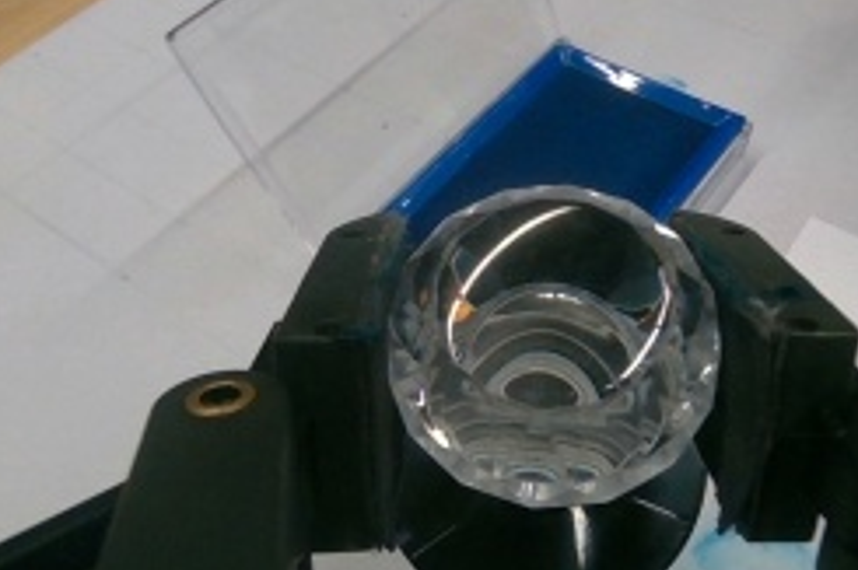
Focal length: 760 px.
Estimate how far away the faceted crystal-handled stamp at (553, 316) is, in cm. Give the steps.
True size ≈ 3.9 cm
Opposite edges: (553, 187), (553, 505)
Size in the image = 505 − 187 = 318 px
Depth = focal length × true size ÷ size in the image = 760 × 3.9 ÷ 318 = 9.3 cm
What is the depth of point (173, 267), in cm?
27.7
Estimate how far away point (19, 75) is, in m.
0.345
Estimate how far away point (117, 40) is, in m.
0.354
